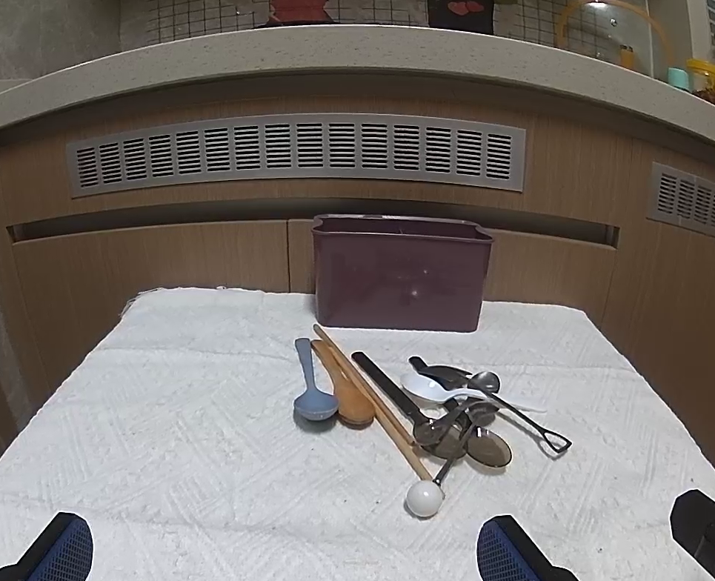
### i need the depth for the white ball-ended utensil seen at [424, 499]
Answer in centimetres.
Maybe 24.8 cm.

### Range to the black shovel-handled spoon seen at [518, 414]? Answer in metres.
Its depth is about 0.341 m.

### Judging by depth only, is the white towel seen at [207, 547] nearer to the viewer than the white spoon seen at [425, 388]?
Yes.

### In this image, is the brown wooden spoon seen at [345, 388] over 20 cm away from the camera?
Yes.

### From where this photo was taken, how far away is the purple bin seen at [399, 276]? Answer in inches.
I'd say 18.6 in.

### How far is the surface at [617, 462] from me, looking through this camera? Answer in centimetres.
29.9 cm, roughly.

